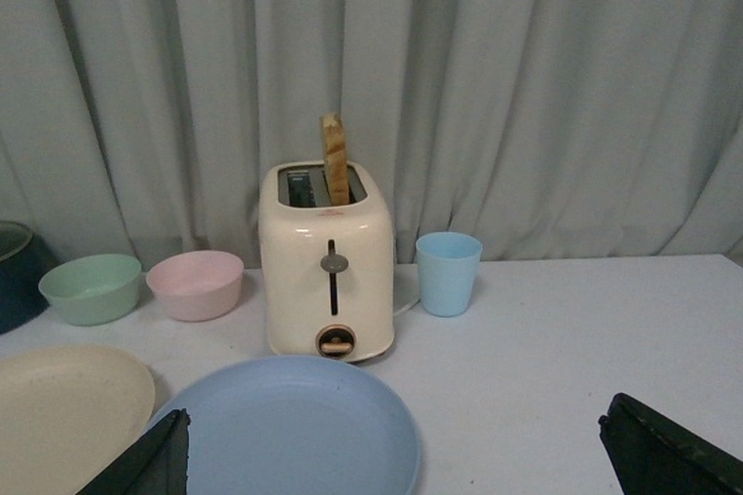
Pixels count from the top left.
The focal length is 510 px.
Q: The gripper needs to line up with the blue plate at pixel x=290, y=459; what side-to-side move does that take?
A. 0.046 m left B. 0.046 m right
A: A
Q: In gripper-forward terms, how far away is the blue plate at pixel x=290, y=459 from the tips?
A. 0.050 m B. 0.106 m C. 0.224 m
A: C
